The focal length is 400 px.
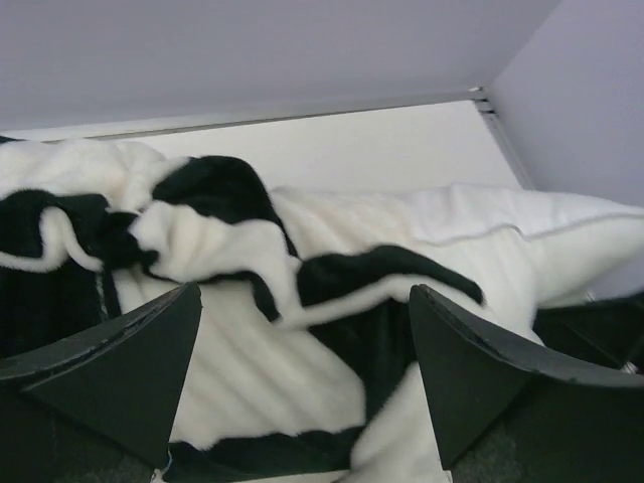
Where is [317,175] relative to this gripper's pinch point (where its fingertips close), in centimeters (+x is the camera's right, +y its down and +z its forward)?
(0.1, -12.3, 44.4)

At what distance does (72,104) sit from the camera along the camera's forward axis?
505 mm

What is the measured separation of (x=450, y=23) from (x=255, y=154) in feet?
1.181

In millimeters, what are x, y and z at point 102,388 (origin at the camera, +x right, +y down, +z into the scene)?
(-46, 30, 82)

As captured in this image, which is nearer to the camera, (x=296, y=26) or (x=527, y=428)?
(x=527, y=428)

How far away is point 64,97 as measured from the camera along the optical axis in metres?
0.492

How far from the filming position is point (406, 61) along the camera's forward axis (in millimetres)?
648

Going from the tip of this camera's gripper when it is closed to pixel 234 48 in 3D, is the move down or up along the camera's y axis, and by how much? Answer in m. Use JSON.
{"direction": "up", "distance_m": 0.273}

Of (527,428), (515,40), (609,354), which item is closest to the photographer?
(527,428)

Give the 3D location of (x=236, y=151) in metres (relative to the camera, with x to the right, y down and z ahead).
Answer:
(-0.120, -0.137, 0.574)

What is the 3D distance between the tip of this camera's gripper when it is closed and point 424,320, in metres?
0.045

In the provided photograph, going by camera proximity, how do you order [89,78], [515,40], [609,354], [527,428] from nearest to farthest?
1. [527,428]
2. [609,354]
3. [89,78]
4. [515,40]

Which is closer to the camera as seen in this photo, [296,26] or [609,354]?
[609,354]

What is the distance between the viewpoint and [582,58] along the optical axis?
63.0 cm

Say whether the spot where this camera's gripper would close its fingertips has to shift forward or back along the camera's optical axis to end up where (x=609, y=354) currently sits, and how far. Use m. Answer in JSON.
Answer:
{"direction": "forward", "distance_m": 0.115}

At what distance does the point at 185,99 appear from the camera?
56.2cm

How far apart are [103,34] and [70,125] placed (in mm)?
155

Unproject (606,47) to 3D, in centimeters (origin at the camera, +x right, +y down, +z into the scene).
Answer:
(43.5, -30.1, 59.5)

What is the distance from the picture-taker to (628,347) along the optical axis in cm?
25.9

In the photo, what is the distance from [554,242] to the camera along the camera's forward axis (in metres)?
0.299

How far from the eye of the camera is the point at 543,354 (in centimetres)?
8.2

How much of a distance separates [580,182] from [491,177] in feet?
0.509

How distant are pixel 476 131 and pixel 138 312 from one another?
2.415ft

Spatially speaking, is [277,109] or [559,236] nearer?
[559,236]

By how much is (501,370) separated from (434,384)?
0.153ft

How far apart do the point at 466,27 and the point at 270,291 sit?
1.963 feet

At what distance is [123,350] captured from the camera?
0.090 meters
